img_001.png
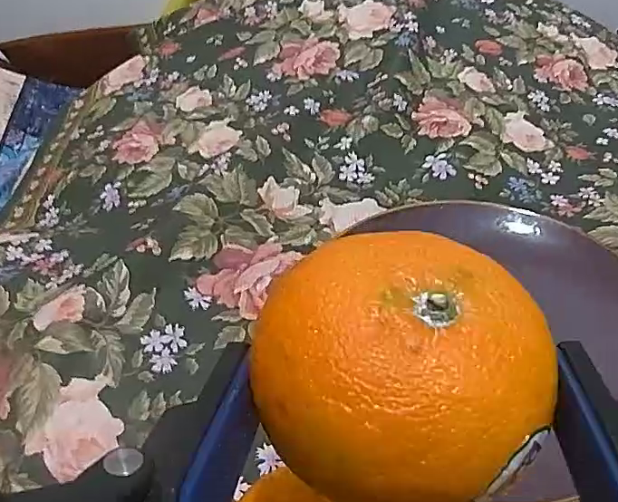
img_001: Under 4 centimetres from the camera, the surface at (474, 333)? no
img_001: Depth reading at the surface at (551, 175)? 38.8 centimetres
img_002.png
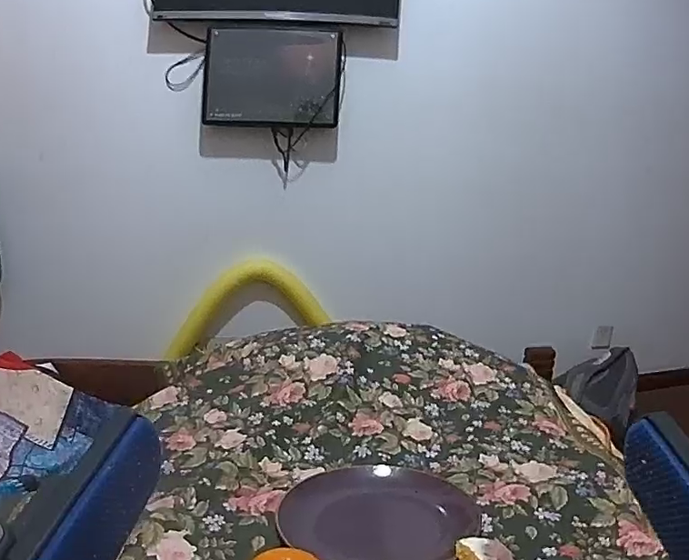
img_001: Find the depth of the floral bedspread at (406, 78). 43.9 centimetres
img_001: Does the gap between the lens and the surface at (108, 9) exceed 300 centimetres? no
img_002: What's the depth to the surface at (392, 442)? 68.9 centimetres
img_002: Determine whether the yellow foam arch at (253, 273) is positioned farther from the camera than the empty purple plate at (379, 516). yes
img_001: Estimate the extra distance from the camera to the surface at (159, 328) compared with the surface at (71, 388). 3.4 centimetres
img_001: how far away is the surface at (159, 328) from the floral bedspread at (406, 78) 29.5 centimetres
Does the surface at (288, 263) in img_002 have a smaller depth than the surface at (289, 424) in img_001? no
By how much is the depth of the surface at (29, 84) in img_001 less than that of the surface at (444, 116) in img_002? 89.8 centimetres
